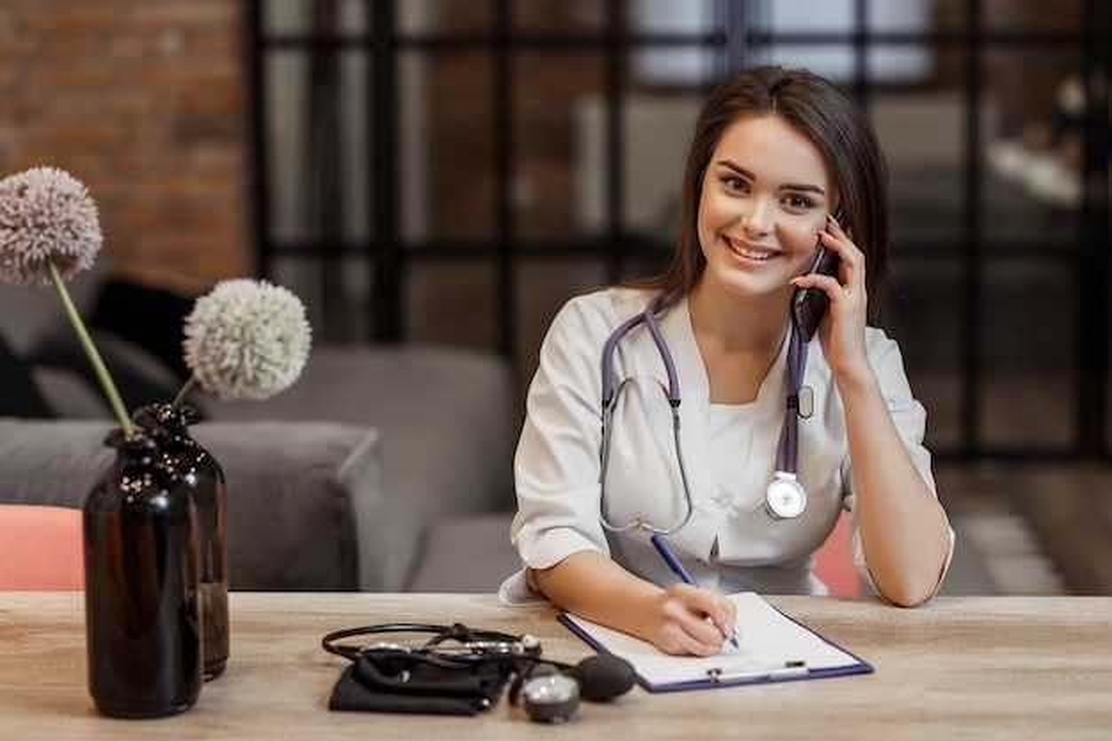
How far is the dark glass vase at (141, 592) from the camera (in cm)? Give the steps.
Edge pixels: (136, 429), (143, 719)
Physical size ≈ 23.1 cm
Apparent size = √((143 - 136)² + (719 - 429)²) = 290 px
Focal length ≈ 2680 px
Distance = focal length × physical size / apparent size = 2680 × 23.1 / 290 = 213.5 cm
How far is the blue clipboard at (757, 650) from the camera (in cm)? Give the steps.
Edge pixels: (558, 616), (872, 669)
Physical size ≈ 27.3 cm
Apparent size = √((872 - 558)² + (669 - 616)²) = 318 px
Distance = focal length × physical size / apparent size = 2680 × 27.3 / 318 = 230.1 cm
